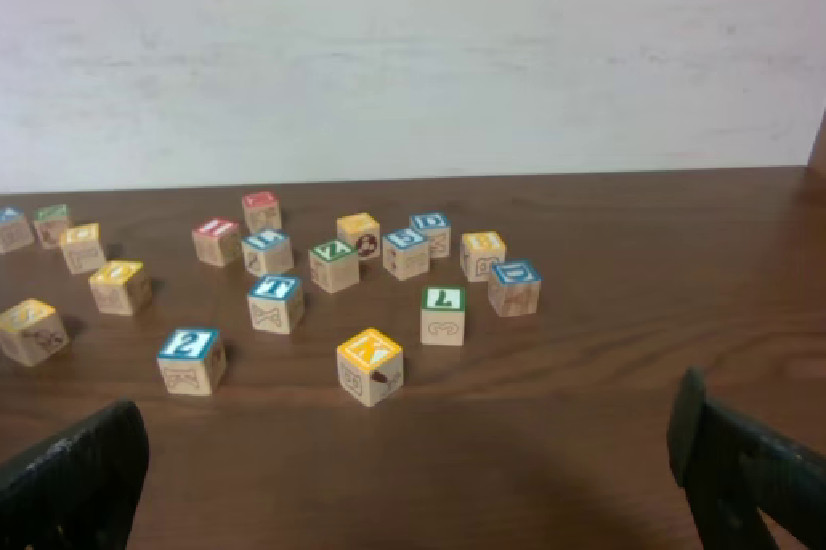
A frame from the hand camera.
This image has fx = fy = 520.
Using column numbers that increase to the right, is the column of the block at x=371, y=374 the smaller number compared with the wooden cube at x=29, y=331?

no

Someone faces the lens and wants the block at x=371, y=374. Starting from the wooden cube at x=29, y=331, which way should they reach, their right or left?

left

